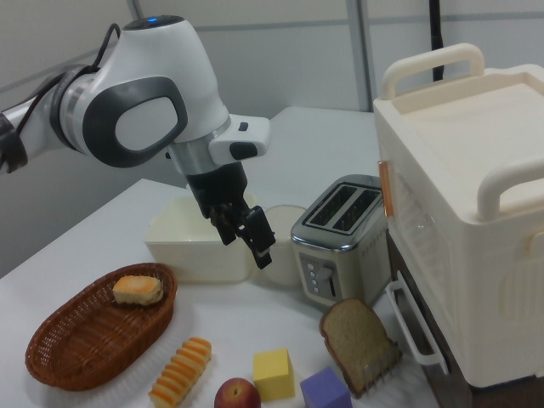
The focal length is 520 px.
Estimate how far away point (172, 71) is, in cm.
55.4
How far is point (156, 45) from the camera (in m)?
0.539
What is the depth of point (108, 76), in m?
0.531
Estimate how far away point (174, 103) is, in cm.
55.1
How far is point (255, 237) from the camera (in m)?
0.661
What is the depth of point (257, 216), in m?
0.656
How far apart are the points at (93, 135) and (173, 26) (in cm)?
14.3
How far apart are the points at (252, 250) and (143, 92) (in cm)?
26.4
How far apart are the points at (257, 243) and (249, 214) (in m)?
0.041
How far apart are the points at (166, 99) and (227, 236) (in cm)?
29.2
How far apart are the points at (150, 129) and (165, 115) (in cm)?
2.2
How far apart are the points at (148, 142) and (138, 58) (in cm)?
8.7
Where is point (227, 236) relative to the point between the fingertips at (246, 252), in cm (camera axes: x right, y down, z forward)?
-3.1, -2.1, 2.4
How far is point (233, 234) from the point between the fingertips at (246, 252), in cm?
4.5
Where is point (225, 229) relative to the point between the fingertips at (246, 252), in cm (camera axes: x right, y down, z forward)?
-3.3, -3.2, 1.8
